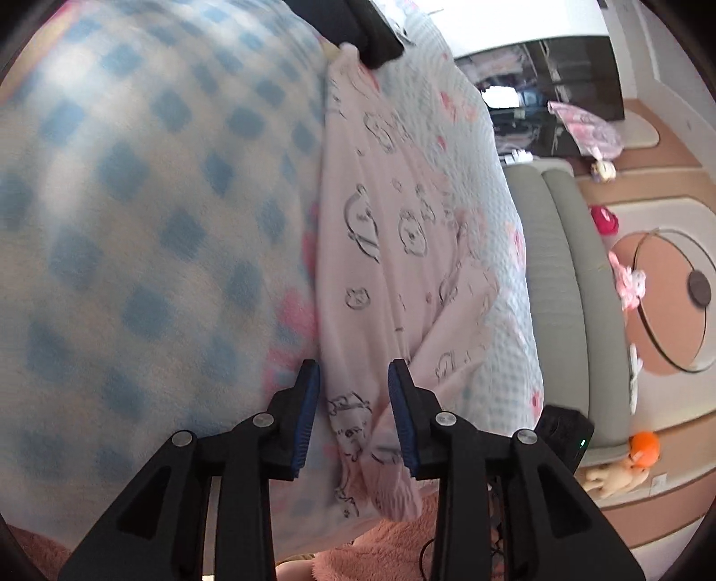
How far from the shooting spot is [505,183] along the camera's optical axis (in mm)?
921

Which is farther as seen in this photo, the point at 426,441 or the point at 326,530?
the point at 326,530

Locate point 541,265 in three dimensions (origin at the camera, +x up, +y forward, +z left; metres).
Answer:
(0.136, 0.941, -0.783)

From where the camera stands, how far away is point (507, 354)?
20.30 inches

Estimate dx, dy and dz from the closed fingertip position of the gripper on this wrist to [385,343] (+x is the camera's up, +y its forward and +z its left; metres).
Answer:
(0.012, 0.010, -0.018)

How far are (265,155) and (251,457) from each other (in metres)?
0.11

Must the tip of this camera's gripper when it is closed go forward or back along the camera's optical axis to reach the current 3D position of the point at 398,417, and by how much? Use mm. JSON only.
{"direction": "back", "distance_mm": 36}

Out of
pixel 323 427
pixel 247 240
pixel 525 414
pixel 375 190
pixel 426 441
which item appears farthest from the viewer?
pixel 525 414

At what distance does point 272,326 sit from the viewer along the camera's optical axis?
102 millimetres

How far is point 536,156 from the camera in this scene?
1.22 meters

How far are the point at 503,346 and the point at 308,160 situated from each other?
55.2cm

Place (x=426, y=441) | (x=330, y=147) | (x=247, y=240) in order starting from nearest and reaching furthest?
(x=426, y=441) < (x=247, y=240) < (x=330, y=147)

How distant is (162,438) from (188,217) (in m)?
0.07

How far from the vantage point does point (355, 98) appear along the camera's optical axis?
7.11 inches

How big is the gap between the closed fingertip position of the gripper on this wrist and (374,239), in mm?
71

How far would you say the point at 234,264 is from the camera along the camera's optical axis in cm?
9.0

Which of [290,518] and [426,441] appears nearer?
[426,441]

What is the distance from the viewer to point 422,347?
17.8 centimetres

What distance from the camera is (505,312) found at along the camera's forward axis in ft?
2.03

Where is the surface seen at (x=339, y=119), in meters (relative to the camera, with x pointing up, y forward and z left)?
(0.116, 0.152, 0.008)

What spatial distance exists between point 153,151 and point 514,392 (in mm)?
624

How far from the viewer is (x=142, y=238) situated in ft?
0.20

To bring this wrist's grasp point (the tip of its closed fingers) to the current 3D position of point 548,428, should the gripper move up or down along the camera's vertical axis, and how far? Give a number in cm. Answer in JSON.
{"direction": "down", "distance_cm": 10.2}

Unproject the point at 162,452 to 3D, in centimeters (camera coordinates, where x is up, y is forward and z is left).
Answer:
(-4.4, 5.6, 5.4)

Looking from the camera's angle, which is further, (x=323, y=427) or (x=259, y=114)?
(x=323, y=427)

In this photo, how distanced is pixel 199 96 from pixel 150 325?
85mm

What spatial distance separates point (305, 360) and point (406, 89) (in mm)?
463
